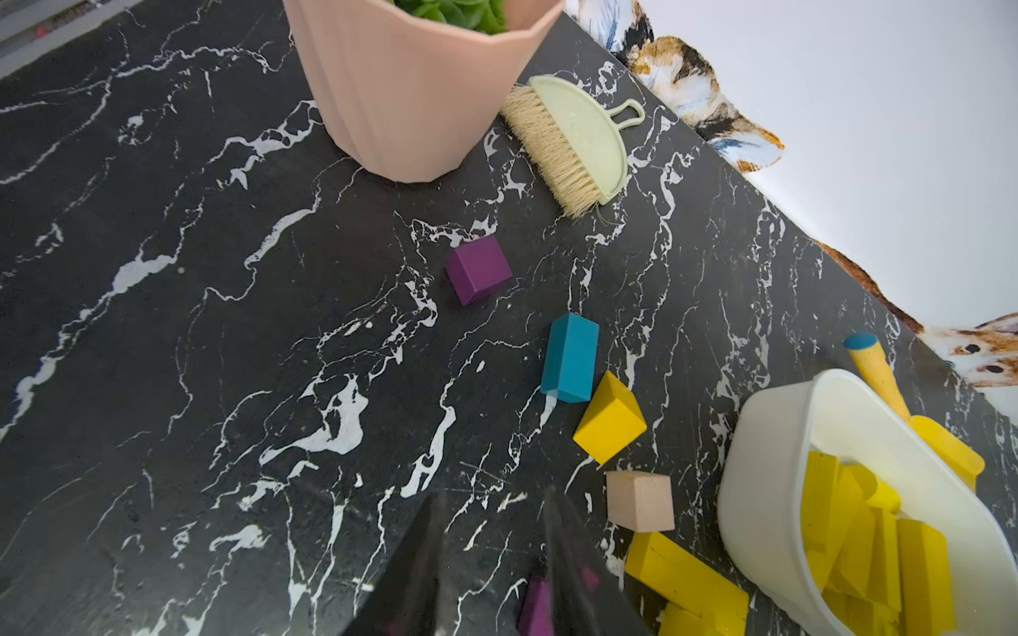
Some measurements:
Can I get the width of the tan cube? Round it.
4 cm

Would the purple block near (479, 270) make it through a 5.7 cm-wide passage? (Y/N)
Y

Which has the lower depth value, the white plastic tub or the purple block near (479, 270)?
the purple block

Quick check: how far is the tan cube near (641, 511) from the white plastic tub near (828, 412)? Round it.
20 cm

